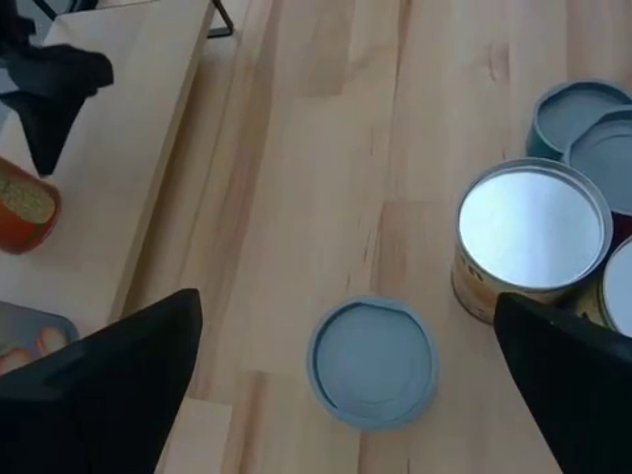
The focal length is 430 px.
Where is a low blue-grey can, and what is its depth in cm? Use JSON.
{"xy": [371, 362], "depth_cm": 21.6}
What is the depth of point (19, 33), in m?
0.281
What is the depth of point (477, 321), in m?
0.287
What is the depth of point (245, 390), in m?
0.307
